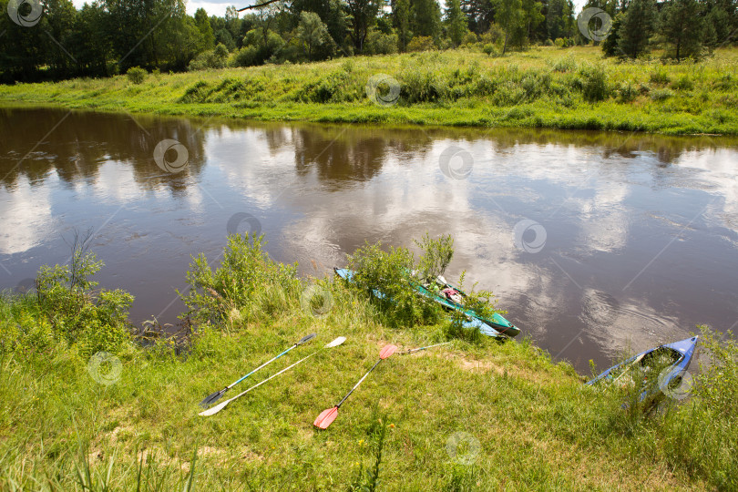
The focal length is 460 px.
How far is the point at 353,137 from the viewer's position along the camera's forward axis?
82.7ft

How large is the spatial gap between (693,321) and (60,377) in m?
9.58

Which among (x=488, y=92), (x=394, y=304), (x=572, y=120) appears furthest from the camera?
(x=488, y=92)

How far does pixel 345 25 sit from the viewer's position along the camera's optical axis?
55594 mm

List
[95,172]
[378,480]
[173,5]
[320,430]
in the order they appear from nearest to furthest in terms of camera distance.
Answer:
[378,480]
[320,430]
[95,172]
[173,5]

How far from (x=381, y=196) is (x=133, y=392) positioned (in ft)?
35.1

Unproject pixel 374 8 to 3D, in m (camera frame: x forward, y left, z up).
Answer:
(57.34, -0.75, 29.88)

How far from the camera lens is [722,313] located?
26.6 ft

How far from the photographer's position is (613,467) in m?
4.20

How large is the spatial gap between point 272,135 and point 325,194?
13.1 m

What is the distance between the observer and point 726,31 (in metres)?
37.4

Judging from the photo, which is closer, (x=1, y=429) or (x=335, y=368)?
(x=1, y=429)

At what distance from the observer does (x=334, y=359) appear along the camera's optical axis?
5.94 m

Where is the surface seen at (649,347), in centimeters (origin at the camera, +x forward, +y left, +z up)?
(718, -442, -160)

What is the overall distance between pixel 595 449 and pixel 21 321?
7.20m

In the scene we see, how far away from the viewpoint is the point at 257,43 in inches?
2436

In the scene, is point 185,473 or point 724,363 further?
point 724,363

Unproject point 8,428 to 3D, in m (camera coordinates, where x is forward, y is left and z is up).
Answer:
(4.06, 3.21, -1.63)

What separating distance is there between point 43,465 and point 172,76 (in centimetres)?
5173

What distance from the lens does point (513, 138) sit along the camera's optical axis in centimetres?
2450

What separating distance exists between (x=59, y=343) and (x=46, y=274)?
2378mm

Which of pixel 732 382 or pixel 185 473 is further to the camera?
pixel 732 382

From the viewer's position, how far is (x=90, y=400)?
4.91m
